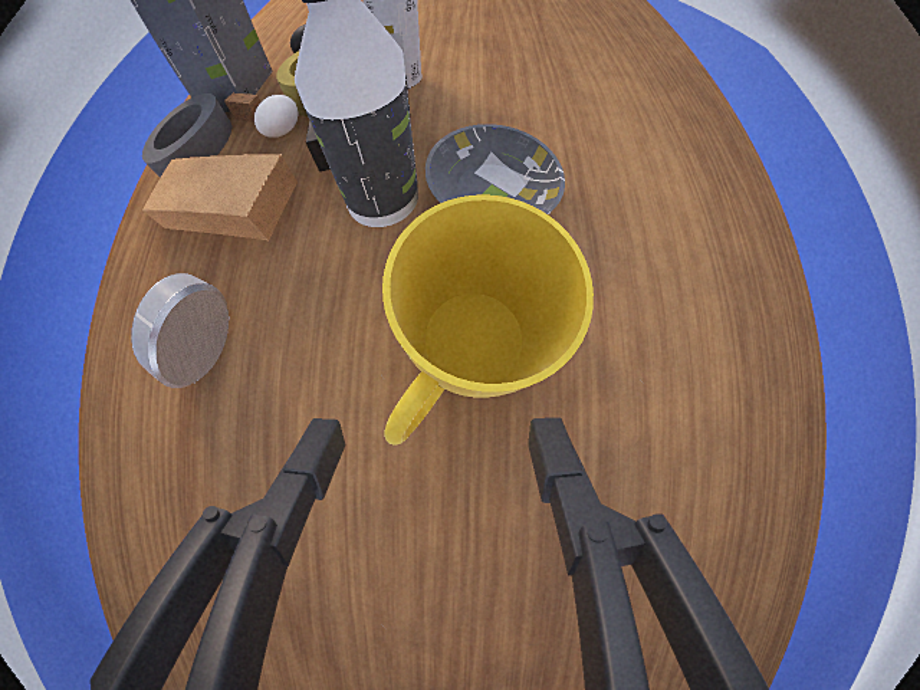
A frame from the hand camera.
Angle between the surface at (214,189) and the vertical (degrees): 90
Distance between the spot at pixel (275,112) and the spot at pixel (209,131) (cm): 9.7
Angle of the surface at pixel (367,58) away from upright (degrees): 25
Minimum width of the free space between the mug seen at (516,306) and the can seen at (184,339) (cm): 15.1
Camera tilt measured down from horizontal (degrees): 77
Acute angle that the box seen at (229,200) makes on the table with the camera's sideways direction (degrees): 13
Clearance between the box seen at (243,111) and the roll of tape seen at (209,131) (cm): 0.7
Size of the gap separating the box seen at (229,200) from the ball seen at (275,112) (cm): 4.9
